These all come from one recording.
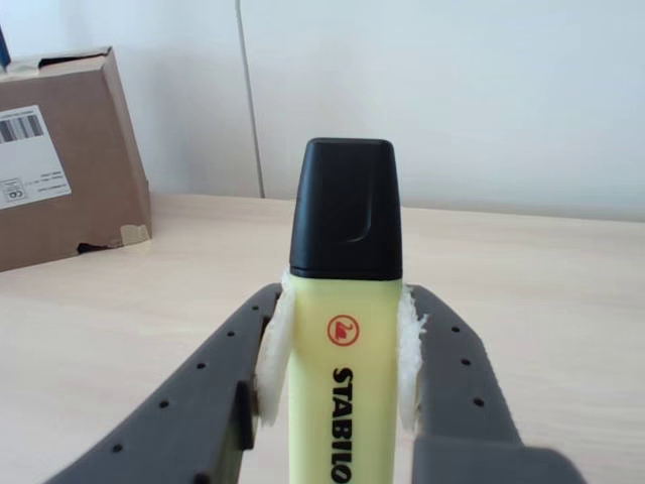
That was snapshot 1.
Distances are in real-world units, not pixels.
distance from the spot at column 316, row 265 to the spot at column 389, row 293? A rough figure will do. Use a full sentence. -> From the spot at column 316, row 265 to the spot at column 389, row 293 it is 1in.
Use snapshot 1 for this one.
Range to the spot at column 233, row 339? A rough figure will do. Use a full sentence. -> Along the camera's viewing axis, the spot at column 233, row 339 is 4in out.
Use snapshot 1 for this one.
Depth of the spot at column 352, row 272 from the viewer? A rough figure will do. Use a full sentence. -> The spot at column 352, row 272 appears at a camera distance of 4in.
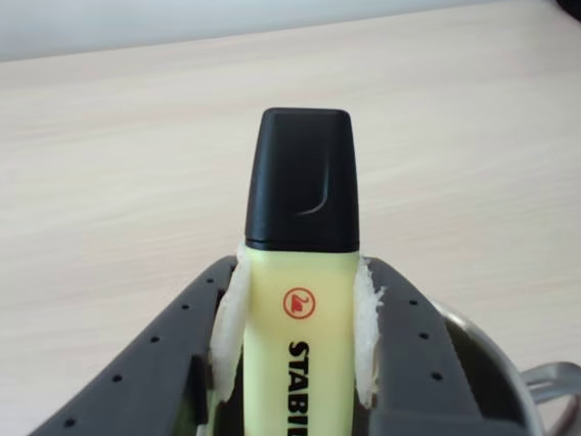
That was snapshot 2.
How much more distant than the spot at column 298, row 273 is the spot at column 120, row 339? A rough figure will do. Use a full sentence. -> Depth-wise, the spot at column 120, row 339 exceeds the spot at column 298, row 273 by 7in.
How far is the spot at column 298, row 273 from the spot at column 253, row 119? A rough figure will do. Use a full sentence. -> A string stretched from the spot at column 298, row 273 to the spot at column 253, row 119 would measure 14in.
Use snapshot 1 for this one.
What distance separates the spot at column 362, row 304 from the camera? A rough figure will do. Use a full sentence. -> The spot at column 362, row 304 sits 4in from the camera.
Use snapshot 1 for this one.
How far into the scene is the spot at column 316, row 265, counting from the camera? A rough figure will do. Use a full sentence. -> The distance between the lens and the spot at column 316, row 265 is 4in.
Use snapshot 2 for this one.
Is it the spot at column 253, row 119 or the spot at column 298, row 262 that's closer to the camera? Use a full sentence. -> Between the spot at column 253, row 119 and the spot at column 298, row 262, the one that comes first in depth is the spot at column 298, row 262.
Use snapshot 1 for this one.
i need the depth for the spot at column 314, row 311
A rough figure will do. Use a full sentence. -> The range from the camera to the spot at column 314, row 311 is 4in.
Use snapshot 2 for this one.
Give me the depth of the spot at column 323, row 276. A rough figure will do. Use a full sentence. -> The camera's distance to the spot at column 323, row 276 comes out to 4in.
